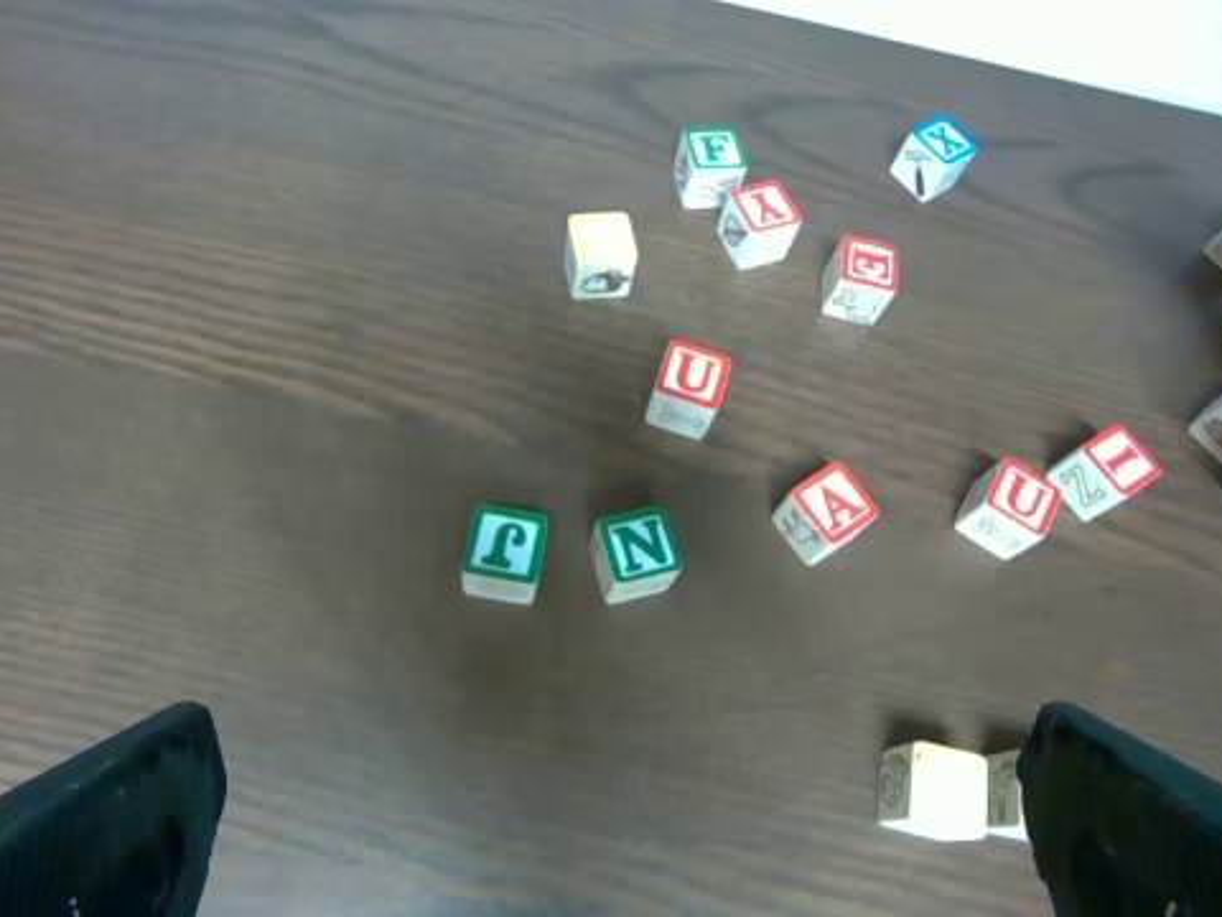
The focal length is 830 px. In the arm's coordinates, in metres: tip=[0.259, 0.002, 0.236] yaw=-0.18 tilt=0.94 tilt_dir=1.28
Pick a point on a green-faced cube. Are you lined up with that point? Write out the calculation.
Green-faced cube: pixel (502, 559)
Spot straight below the gripper: (514, 842)
Error right in the picture ≈ -0.012 m
Error up in the picture ≈ 0.100 m
Picture right, in the arm's axes = (cos(yaw), sin(yaw)) = (cos(-0.18), sin(-0.18)) = (0.984, -0.179)
Picture up, in the arm's axes = (-sin(yaw), cos(yaw)) = (0.179, 0.984)
Move = error right × picture right + error up × picture up = -0.012 × (0.984, -0.179) + 0.100 × (0.179, 0.984) = (0.006, 0.101) m
Goal = tip + move = (0.259, 0.002) + (0.006, 0.101) = (0.265, 0.103) m
Distance to move = √(0.006² + 0.101²) = 0.101 m
Lined up (within 0.02 m)? 0.101 ≥ 0.02, so no
